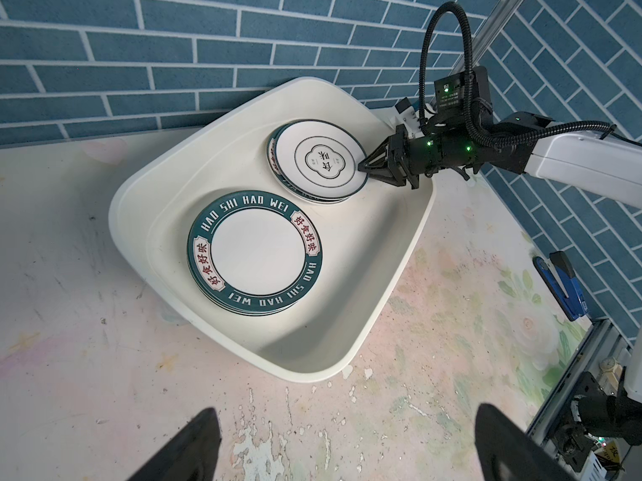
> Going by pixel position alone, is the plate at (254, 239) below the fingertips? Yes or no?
no
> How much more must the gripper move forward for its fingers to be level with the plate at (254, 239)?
32.2 cm
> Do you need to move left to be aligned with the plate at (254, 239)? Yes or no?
yes
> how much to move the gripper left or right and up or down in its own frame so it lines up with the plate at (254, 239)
left by 13.0 cm; down by 8.0 cm
